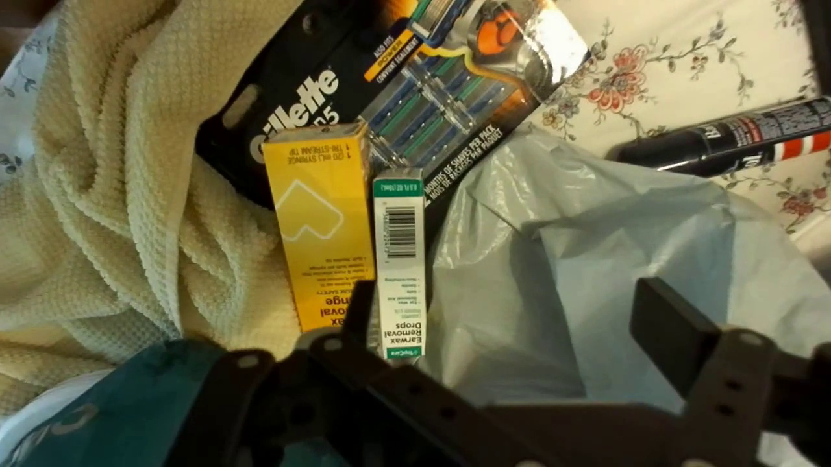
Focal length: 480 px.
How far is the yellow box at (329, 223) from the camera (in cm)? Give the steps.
True size ≈ 4.8 cm
Endpoints: (281, 233), (368, 216)
Size in the image = sqrt((368 - 281)^2 + (233 - 216)^2) = 89 px
Depth = focal length * true size / size in the image = 480 * 4.8 / 89 = 25.9 cm
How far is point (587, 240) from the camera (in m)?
0.251
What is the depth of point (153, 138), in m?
0.225
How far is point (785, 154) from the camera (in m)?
0.294
